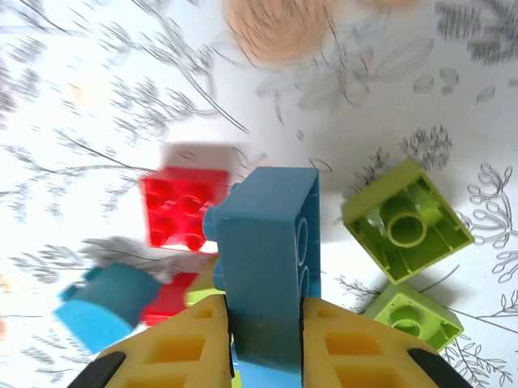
> If a sheet slid horizontally across the camera's lens and covered the lime green brick at (x=400, y=217) before the long light-blue plastic brick at (x=265, y=226), which side did it come in from, right or left?
right
> Suppose the frame gets spun around a half turn. Would the lime green brick at (x=400, y=217) then be to the right or left of the long light-blue plastic brick at (x=265, y=226)?
left
